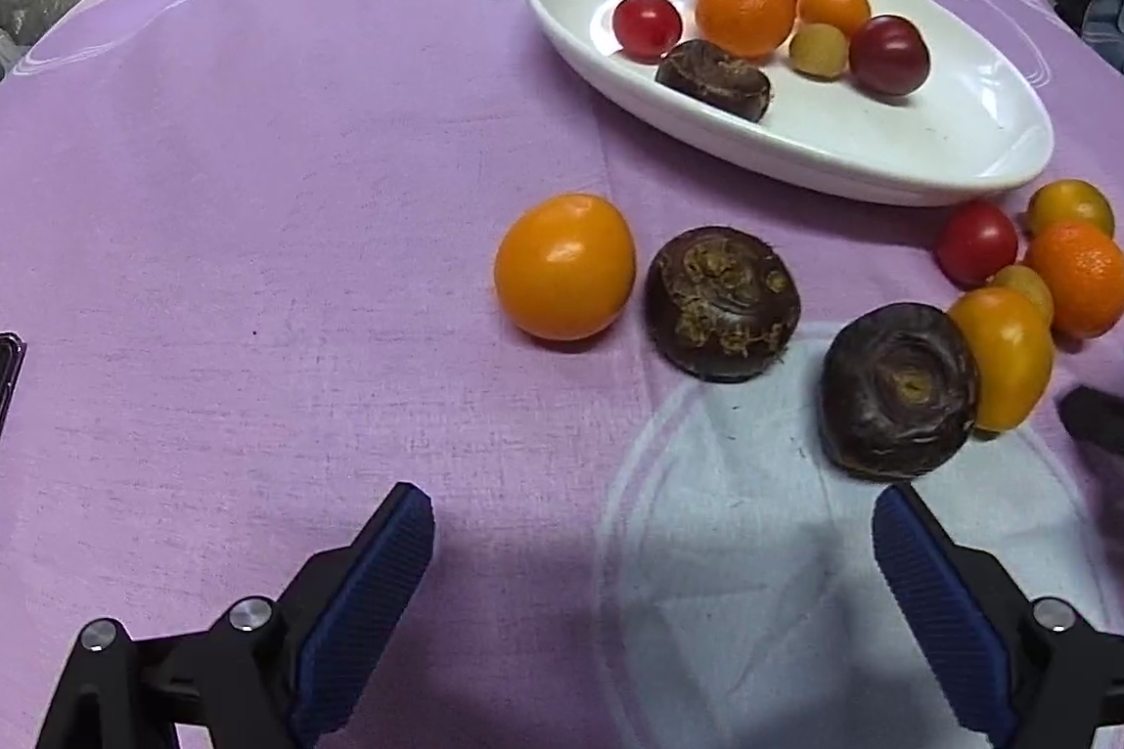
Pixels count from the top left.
Is the width of the dark brown fruit located at (722, 302) too great for fingers that open to 10 centimeters?
no

To reach the orange fruit located at (564, 267), which vertical direction in the picture must the white plate located at (972, 130) travel?
down

Quick one: is the dark brown fruit located at (722, 302) farther from the lens than the white plate located at (972, 130), or closer?
closer

Compared to the dark brown fruit located at (722, 302), is the red tomato located at (978, 241) more to the left or to the right in this photo?
right

